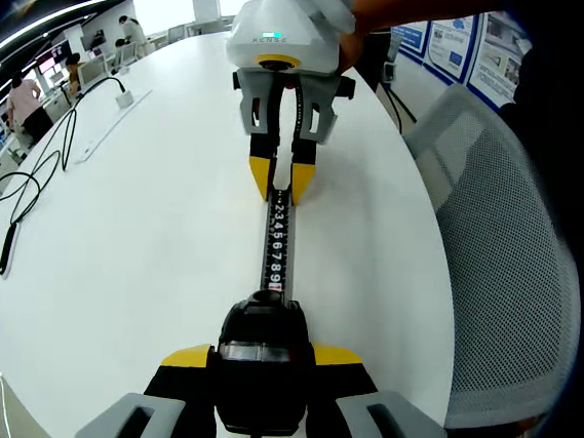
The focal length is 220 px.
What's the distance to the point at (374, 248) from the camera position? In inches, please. about 8.2 inches
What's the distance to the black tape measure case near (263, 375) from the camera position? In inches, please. about 2.7 inches
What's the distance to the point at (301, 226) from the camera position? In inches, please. about 8.5 inches
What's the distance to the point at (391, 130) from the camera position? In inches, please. about 13.4 inches
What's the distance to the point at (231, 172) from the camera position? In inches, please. about 9.8 inches
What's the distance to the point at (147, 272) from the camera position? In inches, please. about 6.8 inches
